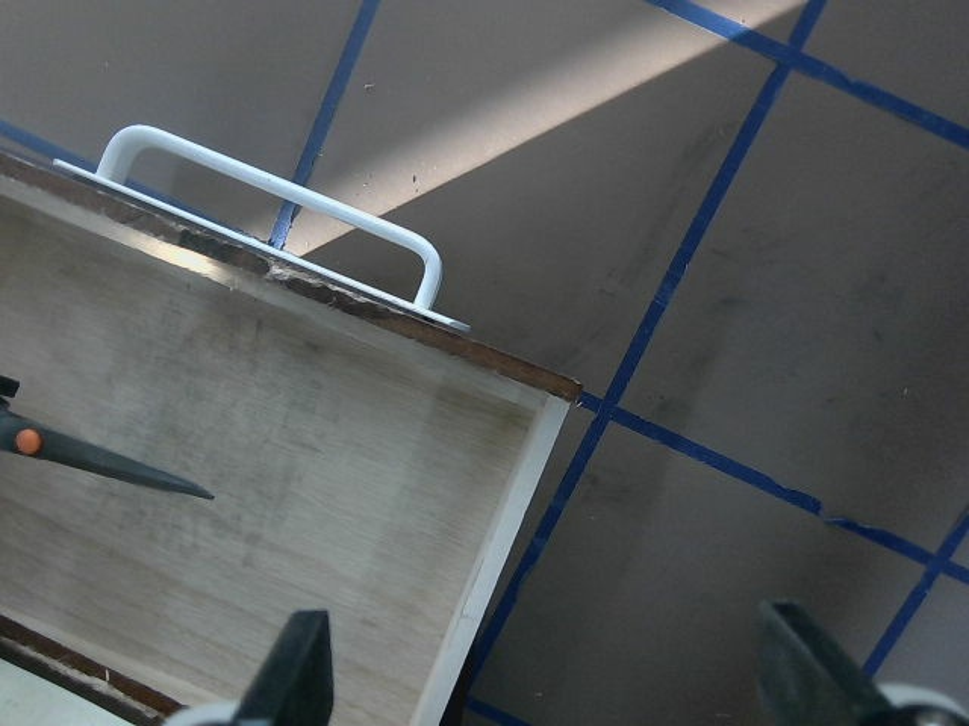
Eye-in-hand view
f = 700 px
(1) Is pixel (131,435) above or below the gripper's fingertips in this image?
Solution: Above
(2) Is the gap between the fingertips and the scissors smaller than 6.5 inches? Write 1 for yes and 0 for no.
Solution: 0
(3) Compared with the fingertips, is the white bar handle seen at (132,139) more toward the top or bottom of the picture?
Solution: Top
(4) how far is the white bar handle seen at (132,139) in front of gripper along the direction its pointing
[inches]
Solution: Approx. 6.7 inches
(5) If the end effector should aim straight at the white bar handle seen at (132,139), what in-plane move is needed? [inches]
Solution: Left by 6.9 inches; up by 5.6 inches
